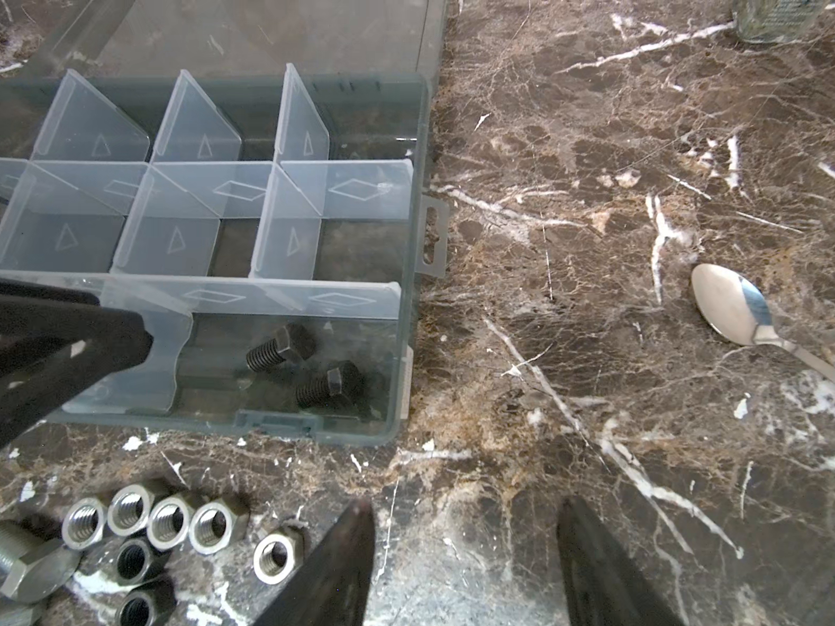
**What left-right shift would put the TCP in line with the hex nut at 218,523?
[1] 136 millimetres left
[2] 136 millimetres right**
[1] 136 millimetres left

**Shift the hand to face the steel spoon: how much over and up or down?
[1] 152 millimetres left, 2 millimetres up
[2] 152 millimetres right, 2 millimetres up**
[2] 152 millimetres right, 2 millimetres up

**In the wrist image, what vertical offset does the hex nut at 218,523 have from the end effector's pointing axis?
[1] 98 millimetres down
[2] 98 millimetres up**
[1] 98 millimetres down

